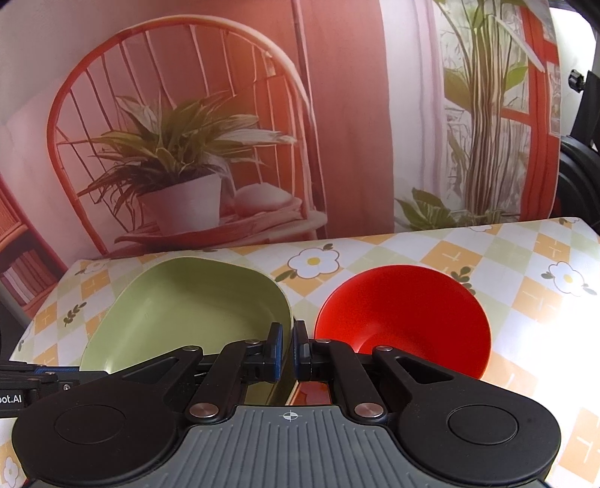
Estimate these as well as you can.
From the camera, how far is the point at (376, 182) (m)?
Approximately 0.409 m

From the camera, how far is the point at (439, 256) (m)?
Approximately 0.273 m

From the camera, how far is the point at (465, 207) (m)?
Approximately 0.421 m

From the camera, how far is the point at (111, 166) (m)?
Approximately 0.348 m

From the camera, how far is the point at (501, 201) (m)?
Approximately 0.405 m

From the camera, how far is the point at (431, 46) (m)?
Approximately 0.263 m

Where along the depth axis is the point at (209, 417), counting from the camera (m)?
Approximately 0.052 m

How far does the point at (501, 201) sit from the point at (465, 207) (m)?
Approximately 0.090 m

